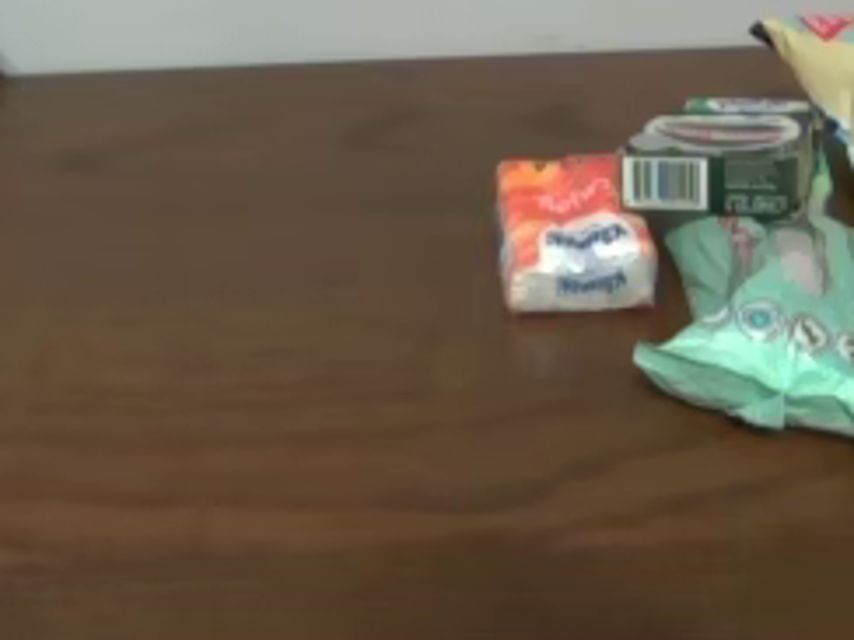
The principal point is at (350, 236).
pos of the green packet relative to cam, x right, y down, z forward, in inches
5.1, 1.2, 13.4

